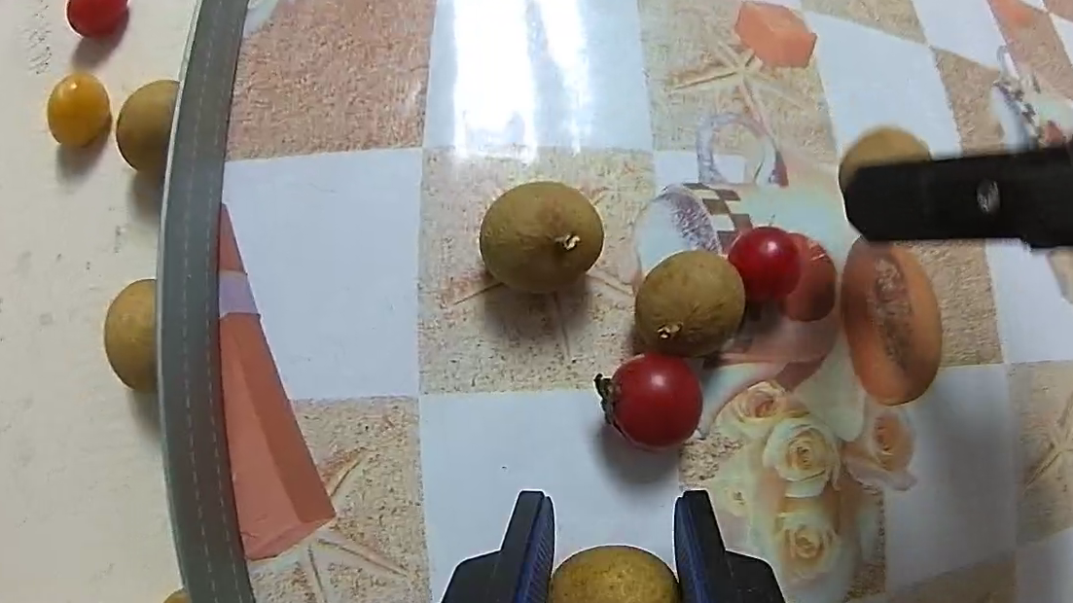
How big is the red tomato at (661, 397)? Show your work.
Real size: about 2.2 cm
Edge pixels: (611, 423), (698, 380)
Apparent size = sqrt((698 - 611)^2 + (423 - 380)^2) = 97 px
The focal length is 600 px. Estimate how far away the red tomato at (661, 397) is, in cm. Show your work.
Distance from the camera = focal length * real size / apparent size = 600 * 2.2 / 97 = 13.6 cm
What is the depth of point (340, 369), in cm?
13.5
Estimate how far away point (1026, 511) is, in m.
0.173
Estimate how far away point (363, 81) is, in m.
0.147
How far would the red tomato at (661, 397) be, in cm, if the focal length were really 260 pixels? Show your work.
Distance from the camera = focal length * real size / apparent size = 260 * 2.2 / 97 = 5.9 cm
